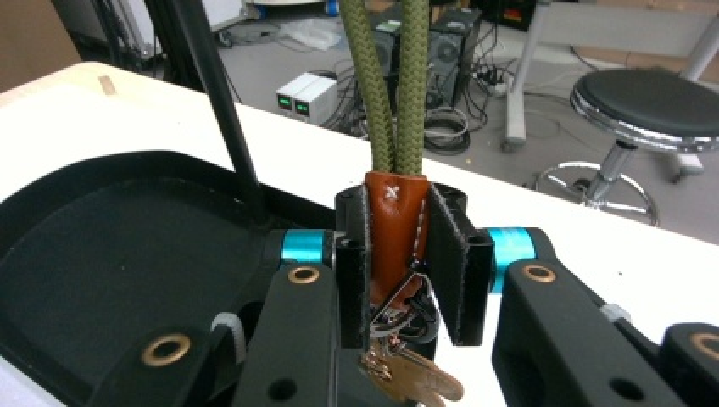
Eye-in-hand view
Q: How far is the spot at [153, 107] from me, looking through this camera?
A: About 0.42 meters.
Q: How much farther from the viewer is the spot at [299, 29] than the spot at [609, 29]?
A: About 0.93 meters.
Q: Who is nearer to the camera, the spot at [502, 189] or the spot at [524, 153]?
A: The spot at [502, 189].
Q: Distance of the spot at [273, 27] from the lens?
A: About 2.34 meters.
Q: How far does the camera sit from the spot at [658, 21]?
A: About 1.31 meters.
